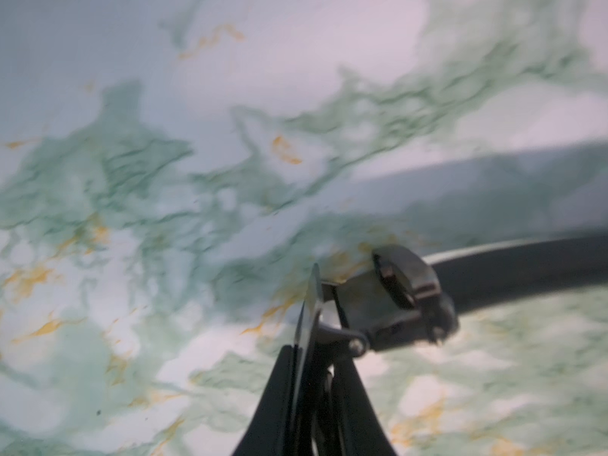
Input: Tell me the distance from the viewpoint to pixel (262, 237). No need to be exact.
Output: I'd say 0.10 meters.
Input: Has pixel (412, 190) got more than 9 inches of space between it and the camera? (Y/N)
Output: N.
